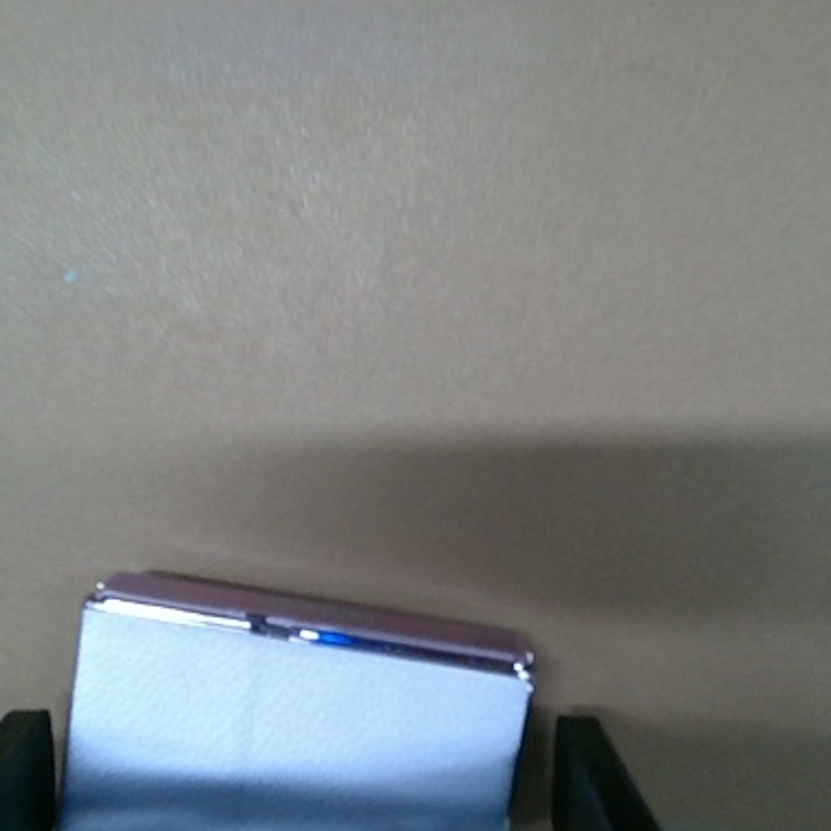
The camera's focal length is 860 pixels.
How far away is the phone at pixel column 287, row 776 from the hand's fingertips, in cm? It measures 2.8 centimeters.
